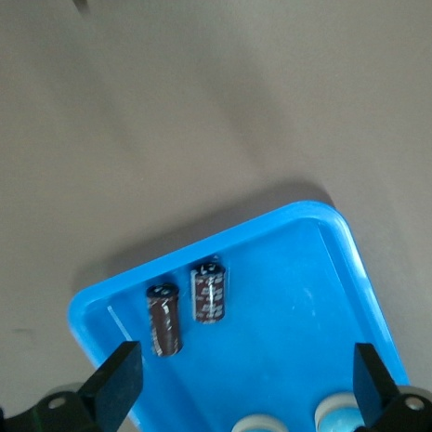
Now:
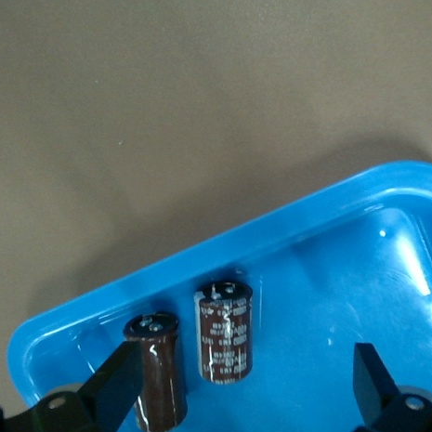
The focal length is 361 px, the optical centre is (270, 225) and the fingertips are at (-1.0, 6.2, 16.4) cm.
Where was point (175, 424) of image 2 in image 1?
[176, 351]
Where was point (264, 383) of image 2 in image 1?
[232, 324]
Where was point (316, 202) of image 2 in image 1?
[261, 220]
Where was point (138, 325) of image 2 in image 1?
[154, 291]
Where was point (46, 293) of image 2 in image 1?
[86, 274]
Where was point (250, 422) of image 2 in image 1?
[224, 348]
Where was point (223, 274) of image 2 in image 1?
[207, 259]
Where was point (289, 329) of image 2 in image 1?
[247, 291]
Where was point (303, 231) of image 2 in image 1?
[254, 237]
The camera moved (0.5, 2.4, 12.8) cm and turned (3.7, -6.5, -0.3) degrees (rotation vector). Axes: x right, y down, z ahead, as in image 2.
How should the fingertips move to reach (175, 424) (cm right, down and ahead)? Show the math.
Same point in image 1: (176, 351)
Lens distortion: small
Without the rotation = (176, 351) rotated by (-3.7, 6.5, 0.3) degrees = (216, 374)
Disparity in y = 374 - 424 = -50 px
Pixels from centre = 374 - 225 = 149 px
Depth = (focal length * move down - pixels from centre * move ahead) / disparity = (361 * 2.4 - 149 * 12.8) / (-50) = (866.4 - 1907.2) / (-50) = -1040.8 / (-50) = 20.8 cm
Right of the camera = (x - centre x) * depth / focal length = (175 - 270) * 20.8 / 361 = -5.5 cm
Down from the camera = (y - centre y) * depth / focal length = (424 - 225) * 20.8 / 361 = 11.5 cm
From the fingertips = (right, down, depth) - fingertips = (-5.5, 11.5, 20.8) - (-1.0, 6.2, 16.4) = (-4.5, 5.3, 4.4) cm
Is that point where the fingertips would close? no
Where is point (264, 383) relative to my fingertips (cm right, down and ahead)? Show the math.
Same point in image 1: (232, 324)
Lens distortion: small
Without the rotation = (232, 324) rotated by (-3.7, 6.5, 0.3) degrees = (272, 349)
Disparity in y = 349 - 383 = -34 px
Pixels from centre = 349 - 225 = 124 px
Depth = (focal length * move down - pixels from centre * move ahead) / disparity = (361 * 2.4 - 124 * 12.8) / (-34) = (866.4 - 1587.2) / (-34) = -720.8 / (-34) = 21.2 cm
Right of the camera = (x - centre x) * depth / focal length = (264 - 270) * 21.2 / 361 = -0.4 cm
Down from the camera = (y - centre y) * depth / focal length = (383 - 225) * 21.2 / 361 = 9.3 cm
From the fingertips = (right, down, depth) - fingertips = (-0.4, 9.3, 21.2) - (-1.0, 6.2, 16.4) = (0.6, 3.1, 4.8) cm
Is that point where the fingertips would close? no
